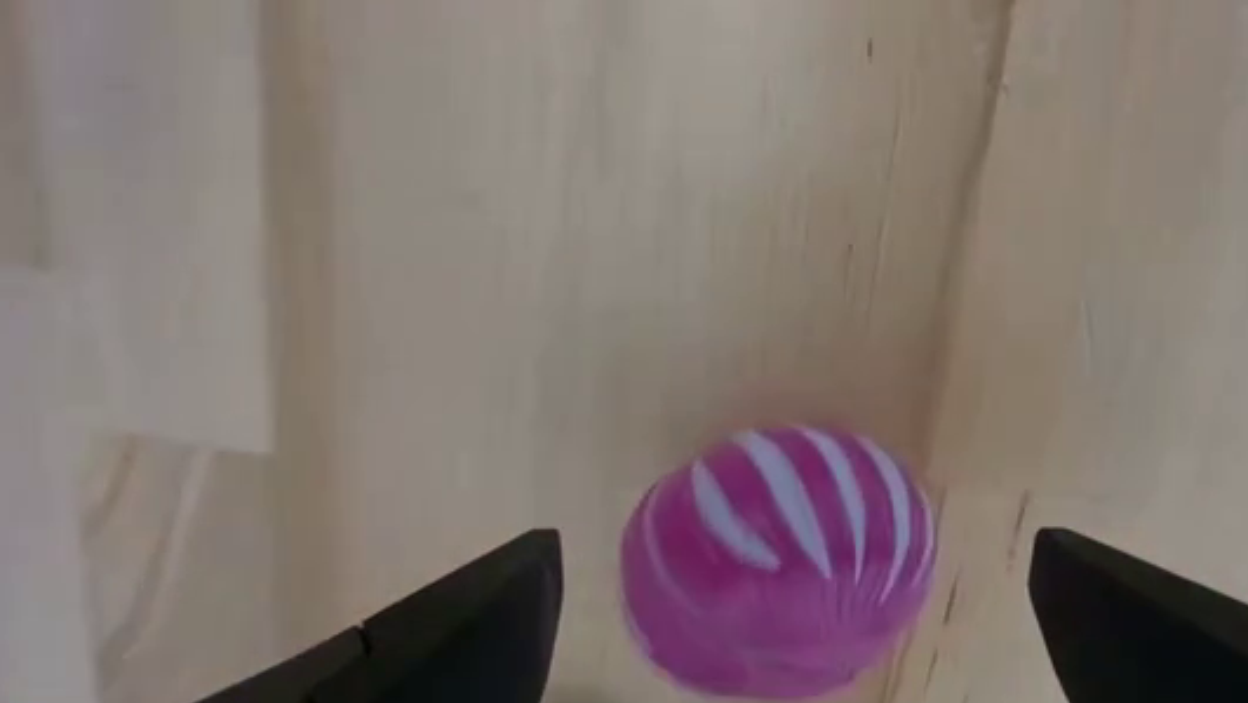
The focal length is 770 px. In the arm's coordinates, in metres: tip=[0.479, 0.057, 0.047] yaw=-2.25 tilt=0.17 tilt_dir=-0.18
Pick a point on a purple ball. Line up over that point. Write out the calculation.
Purple ball: at (781, 532)
Spot straight below the gripper: (808, 550)
Gap right in the image ≈ -0.004 m
Gap up in the image ≈ 0.003 m
Image right, in the arm's axes = (cos(yaw), sin(yaw)) = (cos(-2.25), sin(-2.25)) = (-0.628, -0.778)
Image up, in the arm's axes = (-sin(yaw), cos(yaw)) = (0.778, -0.628)
Move = gap right × image right + gap up × image up = -0.004 × (-0.628, -0.778) + 0.003 × (0.778, -0.628) = (0.005, 0.001) m
New position = tip + move = (0.479, 0.057) + (0.005, 0.001) = (0.484, 0.058) m
Length of the move = √(0.005² + 0.001²) = 0.005 m
Lined up before moving (within 0.02 m)? 0.005 < 0.02, so yes
